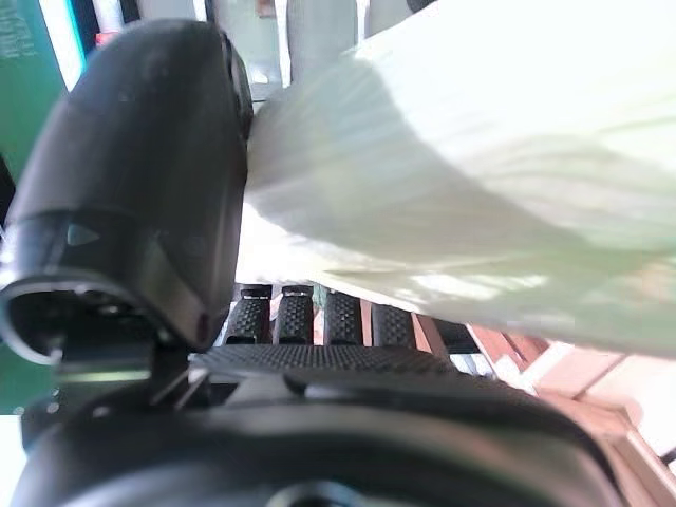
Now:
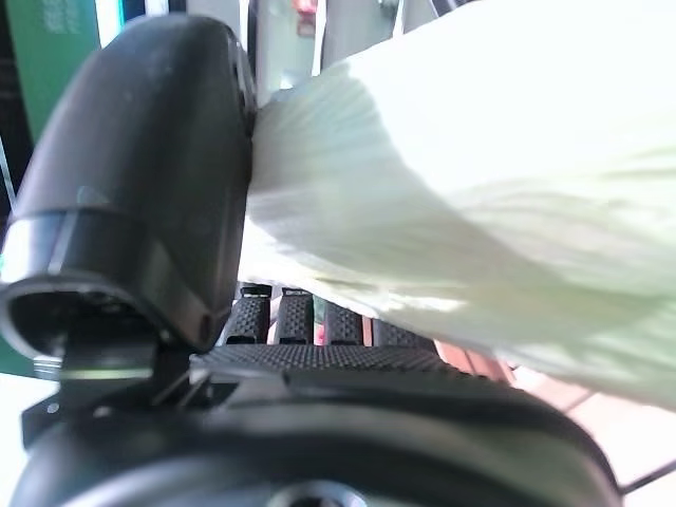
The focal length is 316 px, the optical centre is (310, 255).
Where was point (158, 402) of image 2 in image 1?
on the gripper
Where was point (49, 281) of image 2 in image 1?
on the gripper
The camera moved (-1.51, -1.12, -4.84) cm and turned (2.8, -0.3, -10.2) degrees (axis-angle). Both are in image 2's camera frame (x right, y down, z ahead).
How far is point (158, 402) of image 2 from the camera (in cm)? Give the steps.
In image 1: it moves with the camera, so can't triangulate
Depth ≈ 4.9 cm
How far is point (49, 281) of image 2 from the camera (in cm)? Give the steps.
In image 1: it moves with the camera, so can't triangulate
Depth ≈ 4.5 cm
